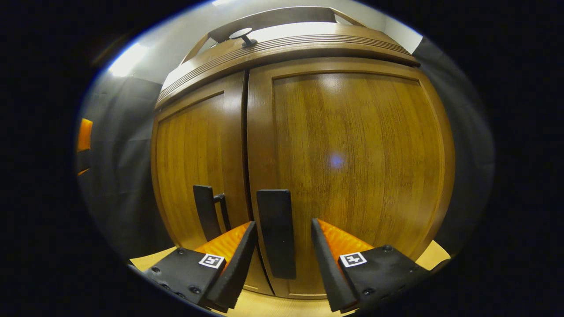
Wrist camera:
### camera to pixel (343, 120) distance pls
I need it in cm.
approximately 12.4 cm

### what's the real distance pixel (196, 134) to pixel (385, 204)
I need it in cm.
approximately 25.5 cm

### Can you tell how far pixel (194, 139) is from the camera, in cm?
approximately 17.1 cm

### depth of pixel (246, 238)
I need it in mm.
approximately 97 mm

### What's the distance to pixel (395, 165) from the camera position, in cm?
approximately 11.2 cm

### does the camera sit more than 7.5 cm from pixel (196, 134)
yes

